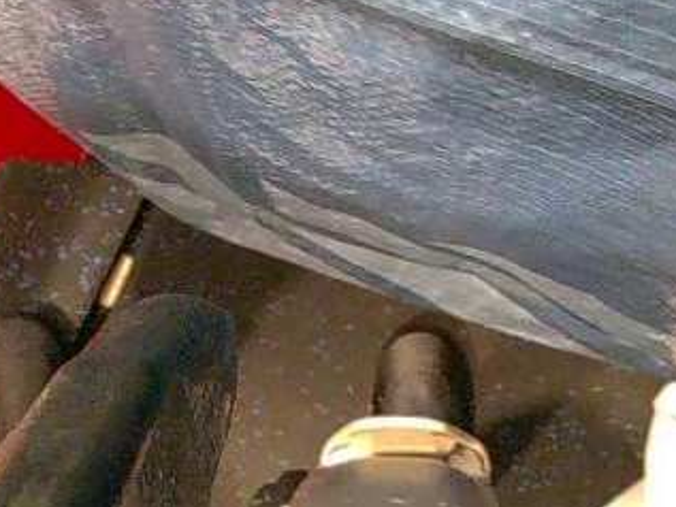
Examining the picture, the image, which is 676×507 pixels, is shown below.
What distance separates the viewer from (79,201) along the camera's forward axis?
0.649 meters

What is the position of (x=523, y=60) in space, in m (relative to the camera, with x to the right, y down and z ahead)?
(0.027, -0.029, 0.126)

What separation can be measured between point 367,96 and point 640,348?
15.6 cm

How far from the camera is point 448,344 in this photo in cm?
60.6

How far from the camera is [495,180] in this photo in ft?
0.555

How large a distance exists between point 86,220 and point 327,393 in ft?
0.720

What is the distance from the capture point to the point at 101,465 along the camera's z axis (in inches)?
2.59

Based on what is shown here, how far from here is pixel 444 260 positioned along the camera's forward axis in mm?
282

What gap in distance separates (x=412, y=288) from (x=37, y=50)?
0.519 feet

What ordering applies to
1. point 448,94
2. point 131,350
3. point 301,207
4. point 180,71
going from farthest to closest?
point 301,207
point 180,71
point 448,94
point 131,350

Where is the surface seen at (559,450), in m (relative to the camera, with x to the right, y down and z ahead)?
(0.155, 0.138, 0.598)

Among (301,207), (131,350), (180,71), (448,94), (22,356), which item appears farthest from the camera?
(22,356)

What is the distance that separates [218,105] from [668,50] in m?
0.114

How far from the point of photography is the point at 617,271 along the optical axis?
0.191m

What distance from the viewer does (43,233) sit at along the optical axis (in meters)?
0.657

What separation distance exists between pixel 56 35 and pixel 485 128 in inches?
5.62

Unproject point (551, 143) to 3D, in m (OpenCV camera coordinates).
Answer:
(0.037, -0.019, 0.147)

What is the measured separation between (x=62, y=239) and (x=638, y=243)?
55.2 cm

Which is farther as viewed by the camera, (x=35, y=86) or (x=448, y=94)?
(x=35, y=86)

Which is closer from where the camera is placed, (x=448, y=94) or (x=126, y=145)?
(x=448, y=94)

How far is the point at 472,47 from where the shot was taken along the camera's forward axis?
0.422ft

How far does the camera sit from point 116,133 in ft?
0.974

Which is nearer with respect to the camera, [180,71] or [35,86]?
[180,71]
